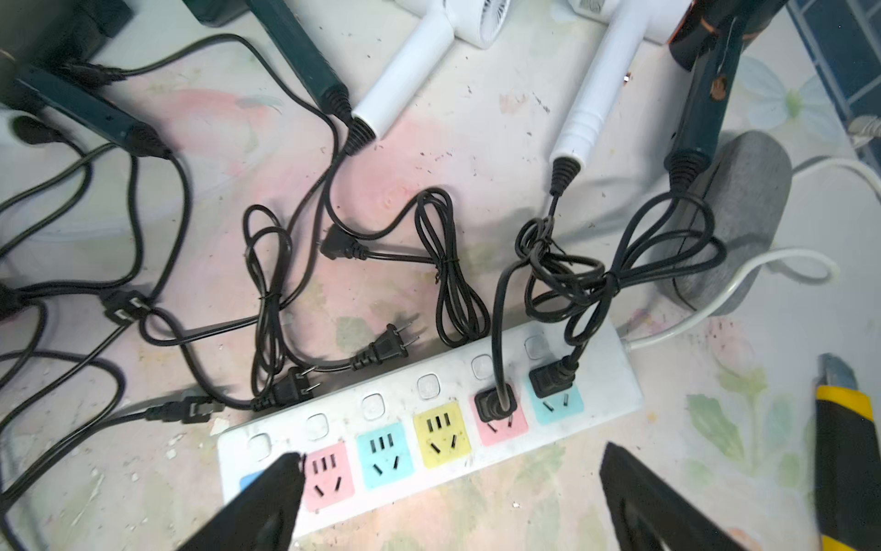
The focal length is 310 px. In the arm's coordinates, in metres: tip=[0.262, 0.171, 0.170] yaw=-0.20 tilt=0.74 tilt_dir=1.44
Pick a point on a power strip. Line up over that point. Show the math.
Power strip: at (610, 381)
Where the gripper would land: (455, 413)
Error right in the image ≈ 0.111 m
Error up in the image ≈ 0.021 m
Image right, in the arm's axes = (cos(yaw), sin(yaw)) = (cos(-0.20), sin(-0.20)) = (0.980, -0.199)
Image up, in the arm's axes = (-sin(yaw), cos(yaw)) = (0.199, 0.980)
Move = error right * image right + error up * image up = 0.111 * (0.980, -0.199) + 0.021 * (0.199, 0.980) = (0.113, -0.002) m
Goal = tip + move = (0.262, 0.171) + (0.113, -0.002) = (0.375, 0.169) m
Length of the move = sqrt(0.113^2 + (-0.002)^2) = 0.113 m
Lined up before moving (within 0.02 m)? 0.113 >= 0.02, so no
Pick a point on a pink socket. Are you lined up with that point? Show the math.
Pink socket: at (518, 424)
Where the gripper would land: (455, 413)
Error right in the image ≈ 0.044 m
Error up in the image ≈ -0.005 m
Image right, in the arm's axes = (cos(yaw), sin(yaw)) = (cos(-0.20), sin(-0.20)) = (0.980, -0.199)
Image up, in the arm's axes = (-sin(yaw), cos(yaw)) = (0.199, 0.980)
Move = error right * image right + error up * image up = 0.044 * (0.980, -0.199) + (-0.005) * (0.199, 0.980) = (0.042, -0.014) m
Goal = tip + move = (0.262, 0.171) + (0.042, -0.014) = (0.304, 0.157) m
Length of the move = sqrt(0.042^2 + (-0.014)^2) = 0.044 m
Lined up (within 0.02 m)? 0.044 >= 0.02, so no
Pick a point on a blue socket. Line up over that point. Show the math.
Blue socket: at (557, 407)
Where the gripper would land: (455, 413)
Error right in the image ≈ 0.072 m
Error up in the image ≈ 0.004 m
Image right, in the arm's axes = (cos(yaw), sin(yaw)) = (cos(-0.20), sin(-0.20)) = (0.980, -0.199)
Image up, in the arm's axes = (-sin(yaw), cos(yaw)) = (0.199, 0.980)
Move = error right * image right + error up * image up = 0.072 * (0.980, -0.199) + 0.004 * (0.199, 0.980) = (0.071, -0.010) m
Goal = tip + move = (0.262, 0.171) + (0.071, -0.010) = (0.333, 0.161) m
Length of the move = sqrt(0.071^2 + (-0.010)^2) = 0.072 m
Lined up before moving (within 0.02 m)? 0.072 >= 0.02, so no
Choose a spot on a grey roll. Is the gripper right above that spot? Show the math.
Grey roll: at (734, 215)
Where the gripper would land: (455, 413)
Error right in the image ≈ 0.212 m
Error up in the image ≈ 0.135 m
Image right, in the arm's axes = (cos(yaw), sin(yaw)) = (cos(-0.20), sin(-0.20)) = (0.980, -0.199)
Image up, in the arm's axes = (-sin(yaw), cos(yaw)) = (0.199, 0.980)
Move = error right * image right + error up * image up = 0.212 * (0.980, -0.199) + 0.135 * (0.199, 0.980) = (0.235, 0.090) m
Goal = tip + move = (0.262, 0.171) + (0.235, 0.090) = (0.497, 0.261) m
Length of the move = sqrt(0.235^2 + 0.090^2) = 0.252 m
Lined up (within 0.02 m)? 0.252 >= 0.02, so no
